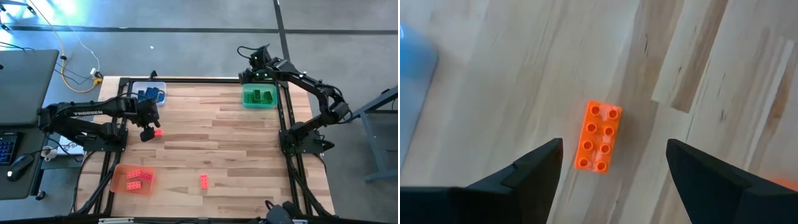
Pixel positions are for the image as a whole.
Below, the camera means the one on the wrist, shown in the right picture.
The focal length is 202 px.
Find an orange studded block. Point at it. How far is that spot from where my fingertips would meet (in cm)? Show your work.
Where the fingertips would meet: at (619, 149), depth ≈ 11.0 cm
Orange studded block: at (598, 137), depth ≈ 18.4 cm
Forward = object depth - fingertip depth = 18.4 - 11.0 = 7.4 cm
Right of the fingertips ≈ -1.2 cm
Down from the fingertips ≈ 0.2 cm
Straight-line distance = sqrt(forward^2 + right^2 + down^2) = sqrt(7.4^2 + (-1.2)^2 + 0.2^2) = 7.5 cm
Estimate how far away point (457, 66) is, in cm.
18.9
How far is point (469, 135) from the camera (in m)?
0.195
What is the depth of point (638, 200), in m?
0.216
